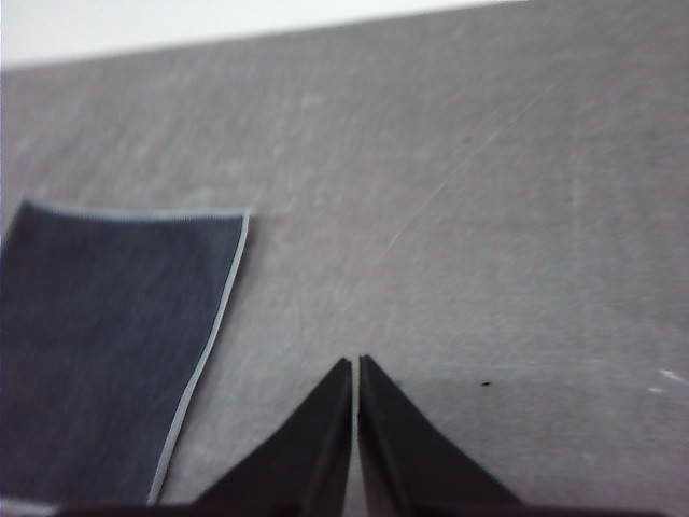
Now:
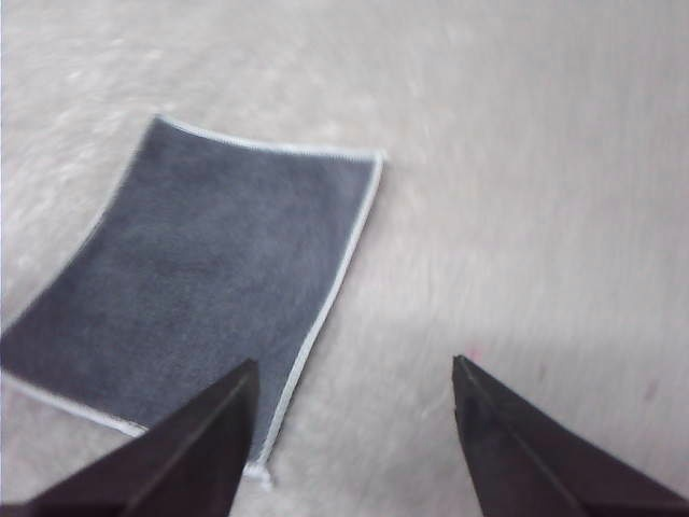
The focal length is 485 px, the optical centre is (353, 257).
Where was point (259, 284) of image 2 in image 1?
[140, 345]
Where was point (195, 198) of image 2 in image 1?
[71, 273]
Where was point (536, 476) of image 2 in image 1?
on the gripper
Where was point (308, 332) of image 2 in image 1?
[189, 382]
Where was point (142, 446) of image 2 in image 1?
on the gripper
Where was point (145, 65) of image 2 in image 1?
[15, 152]
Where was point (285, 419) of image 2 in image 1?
[170, 468]
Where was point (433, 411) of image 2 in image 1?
hidden
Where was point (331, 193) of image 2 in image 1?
[205, 251]
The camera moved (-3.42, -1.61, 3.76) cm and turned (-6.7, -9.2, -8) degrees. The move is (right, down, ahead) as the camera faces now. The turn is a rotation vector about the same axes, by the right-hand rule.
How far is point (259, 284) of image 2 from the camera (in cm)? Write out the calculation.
In image 1: (140, 345)
Lens distortion: small
With the camera's turn undone = (140, 345) rotated by (6.7, 9.2, 8) degrees = (224, 261)
Disparity in x = 224 - 259 = -35 px
Pixels from centre = 224 - 353 = -129 px
Depth = (focal length * move right - pixels from centre * move ahead) / disparity = (485 * (-3.42) - (-129) * 3.76) / (-35) = (-1658.7 - (-485.04)) / (-35) = -1173.66 / (-35) = 33.5 cm
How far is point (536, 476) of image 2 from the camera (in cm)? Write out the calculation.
In image 1: it moves with the camera, so can't triangulate
Depth by eye ~ 7.7 cm
